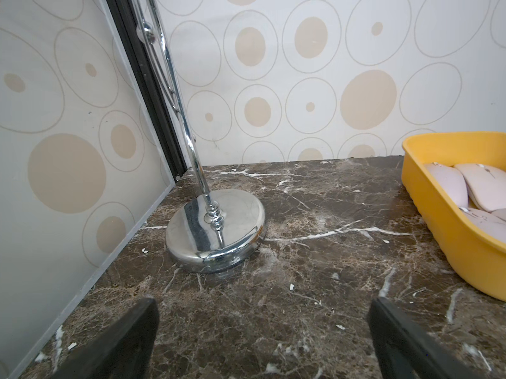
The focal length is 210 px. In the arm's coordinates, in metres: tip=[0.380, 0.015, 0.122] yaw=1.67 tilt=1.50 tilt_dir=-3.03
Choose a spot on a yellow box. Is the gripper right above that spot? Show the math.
Yellow box: pixel (496, 274)
Spot straight below the gripper: below the image
Error right in the image ≈ 0.186 m
Error up in the image ≈ 0.061 m
Image right, in the arm's axes = (cos(yaw), sin(yaw)) = (cos(1.67), sin(1.67)) = (-0.099, 0.995)
Image up, in the arm's axes = (-sin(yaw), cos(yaw)) = (-0.995, -0.099)
Move = error right × image right + error up × image up = 0.186 × (-0.099, 0.995) + 0.061 × (-0.995, -0.099) = (-0.079, 0.179) m
New position = tip + move = (0.380, 0.015) + (-0.079, 0.179) = (0.301, 0.194) m
Length of the move = √((-0.079)² + 0.179²) = 0.196 m
Lined up (within 0.02 m)? 0.196 ≥ 0.02, so no
